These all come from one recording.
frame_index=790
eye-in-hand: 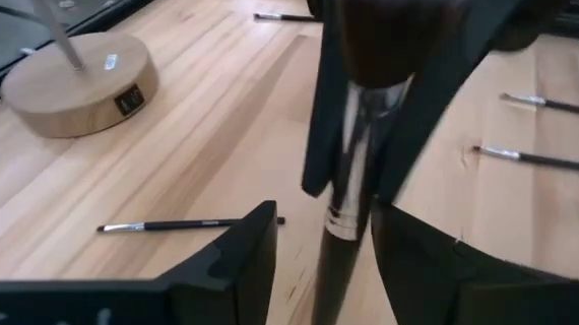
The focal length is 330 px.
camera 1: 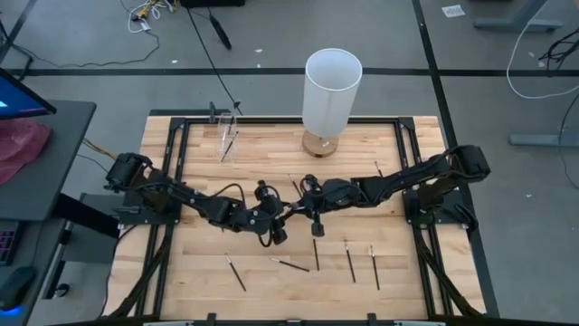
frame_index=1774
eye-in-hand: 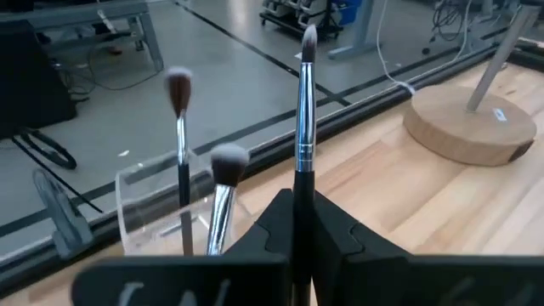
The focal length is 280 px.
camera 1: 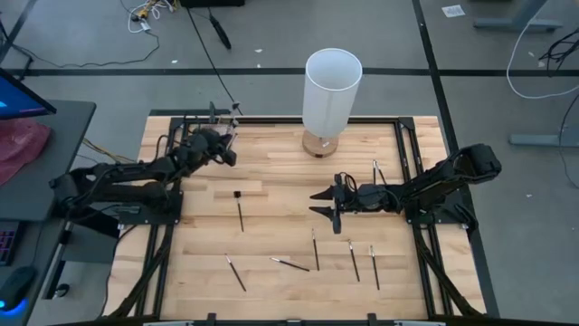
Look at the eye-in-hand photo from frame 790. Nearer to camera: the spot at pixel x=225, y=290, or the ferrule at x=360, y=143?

The spot at pixel x=225, y=290.

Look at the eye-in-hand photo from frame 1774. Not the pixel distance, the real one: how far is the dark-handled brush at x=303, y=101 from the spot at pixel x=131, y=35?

Approx. 263.6 centimeters.

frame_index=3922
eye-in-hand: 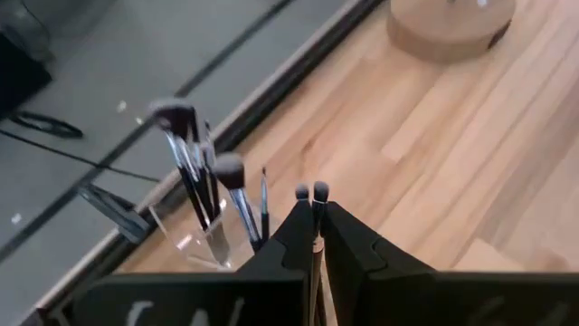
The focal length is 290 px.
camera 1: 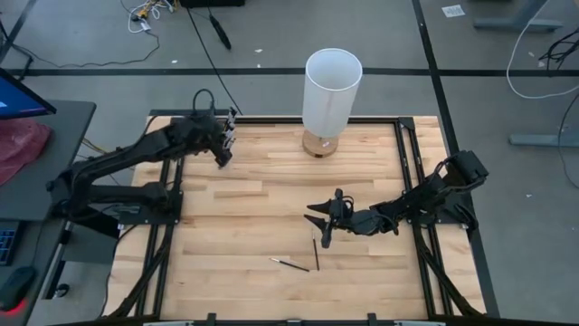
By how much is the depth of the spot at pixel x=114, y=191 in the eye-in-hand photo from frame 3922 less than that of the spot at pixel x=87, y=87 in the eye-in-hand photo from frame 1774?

75.2 centimeters.

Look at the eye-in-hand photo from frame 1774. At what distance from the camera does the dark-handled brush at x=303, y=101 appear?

Approx. 9.1 centimeters.

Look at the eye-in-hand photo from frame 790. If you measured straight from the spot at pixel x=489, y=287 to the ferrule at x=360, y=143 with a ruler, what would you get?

Approx. 3.9 centimeters.

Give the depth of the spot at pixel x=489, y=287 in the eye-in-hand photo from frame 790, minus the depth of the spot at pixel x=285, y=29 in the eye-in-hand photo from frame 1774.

-308.8 centimeters.

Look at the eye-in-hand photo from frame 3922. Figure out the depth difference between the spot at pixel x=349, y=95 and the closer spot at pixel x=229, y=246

Approx. 5.4 centimeters.

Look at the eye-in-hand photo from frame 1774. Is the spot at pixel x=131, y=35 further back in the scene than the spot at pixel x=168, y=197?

Yes.

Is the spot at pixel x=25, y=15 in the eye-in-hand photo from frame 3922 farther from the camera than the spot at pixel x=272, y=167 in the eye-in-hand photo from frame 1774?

Yes.

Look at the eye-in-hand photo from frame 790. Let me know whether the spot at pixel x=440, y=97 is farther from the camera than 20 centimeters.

No.

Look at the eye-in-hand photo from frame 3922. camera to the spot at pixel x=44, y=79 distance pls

Approx. 171.3 centimeters.

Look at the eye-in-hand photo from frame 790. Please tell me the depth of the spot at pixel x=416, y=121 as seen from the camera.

Approx. 7.7 centimeters.

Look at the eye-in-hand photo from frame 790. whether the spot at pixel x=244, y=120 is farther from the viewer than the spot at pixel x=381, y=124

Yes.

